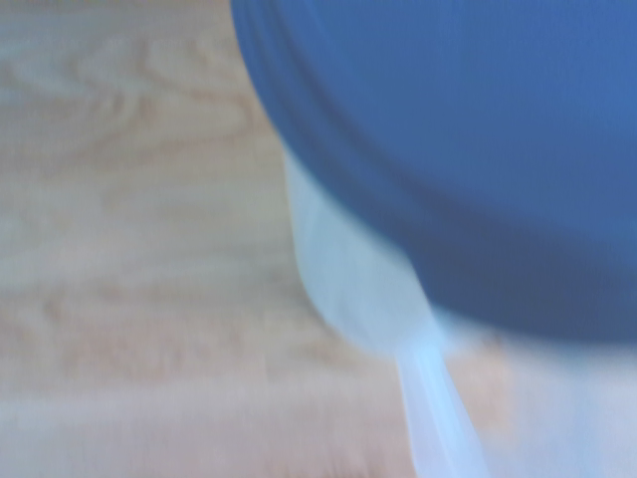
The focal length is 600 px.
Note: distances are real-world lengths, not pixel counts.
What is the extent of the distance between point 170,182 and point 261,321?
0.286 ft

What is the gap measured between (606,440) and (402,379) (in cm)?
10.0

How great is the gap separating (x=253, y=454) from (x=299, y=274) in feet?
0.287

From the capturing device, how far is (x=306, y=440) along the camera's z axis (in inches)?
11.08

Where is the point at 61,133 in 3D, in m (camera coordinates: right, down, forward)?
(-0.134, -0.056, 0.319)

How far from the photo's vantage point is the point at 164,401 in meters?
0.283

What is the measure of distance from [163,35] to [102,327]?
0.539ft

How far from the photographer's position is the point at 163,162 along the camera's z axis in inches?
12.49

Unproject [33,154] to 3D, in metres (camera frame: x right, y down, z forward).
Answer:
(-0.147, -0.044, 0.315)

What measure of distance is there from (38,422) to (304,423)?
0.121 meters

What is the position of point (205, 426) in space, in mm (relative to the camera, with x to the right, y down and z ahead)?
(-52, 86, 281)

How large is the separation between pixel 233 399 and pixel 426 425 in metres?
0.092

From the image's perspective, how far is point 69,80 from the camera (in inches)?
12.92

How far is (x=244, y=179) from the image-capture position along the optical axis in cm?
31.7

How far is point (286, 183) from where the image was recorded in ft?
1.041

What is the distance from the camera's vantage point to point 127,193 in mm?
311

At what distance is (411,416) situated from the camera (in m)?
0.287

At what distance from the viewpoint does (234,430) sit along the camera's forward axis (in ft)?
0.922
